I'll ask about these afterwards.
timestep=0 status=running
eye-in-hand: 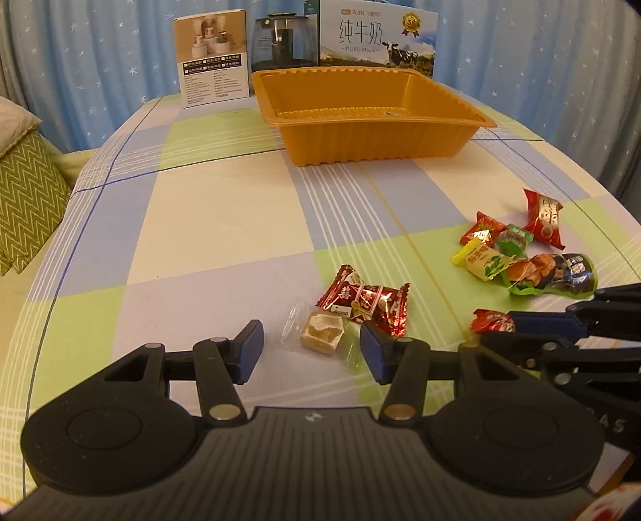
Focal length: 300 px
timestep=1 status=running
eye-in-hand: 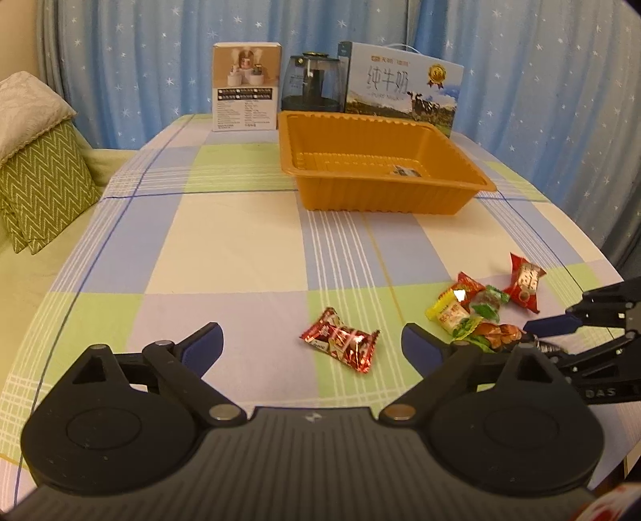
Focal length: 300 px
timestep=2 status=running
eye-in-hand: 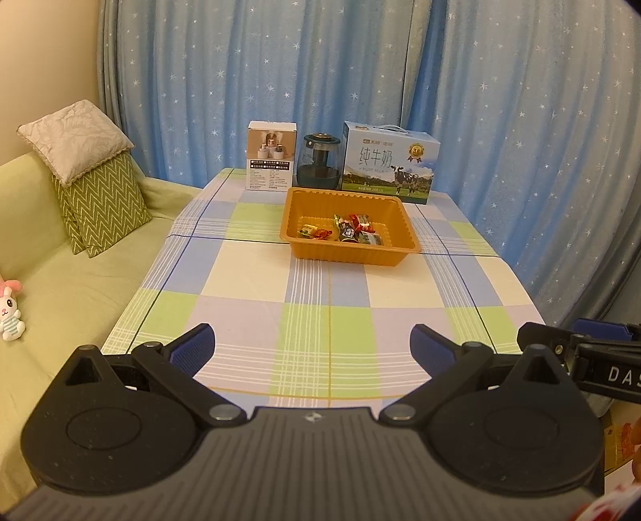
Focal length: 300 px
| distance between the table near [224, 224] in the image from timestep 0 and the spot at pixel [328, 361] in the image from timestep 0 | 14.5 cm |
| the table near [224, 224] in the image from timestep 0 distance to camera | 24.3 cm |
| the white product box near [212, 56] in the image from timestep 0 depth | 44.2 cm |
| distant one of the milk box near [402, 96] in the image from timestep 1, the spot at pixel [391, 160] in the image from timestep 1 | The milk box near [402, 96] in the image from timestep 1 |
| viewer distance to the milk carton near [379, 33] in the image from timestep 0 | 48.2 cm |
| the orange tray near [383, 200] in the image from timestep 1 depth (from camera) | 34.3 cm |
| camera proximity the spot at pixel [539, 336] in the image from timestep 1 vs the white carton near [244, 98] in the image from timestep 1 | The spot at pixel [539, 336] in the image from timestep 1 |
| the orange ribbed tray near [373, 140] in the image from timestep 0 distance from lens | 29.2 cm |
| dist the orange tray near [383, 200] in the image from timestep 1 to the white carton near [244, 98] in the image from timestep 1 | 38.1 cm |
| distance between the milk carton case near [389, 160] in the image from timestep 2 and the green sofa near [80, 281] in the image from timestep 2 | 117.4 cm |
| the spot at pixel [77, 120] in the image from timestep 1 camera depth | 92.9 cm |
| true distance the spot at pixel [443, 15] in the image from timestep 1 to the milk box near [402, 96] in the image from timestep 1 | 37.2 cm |
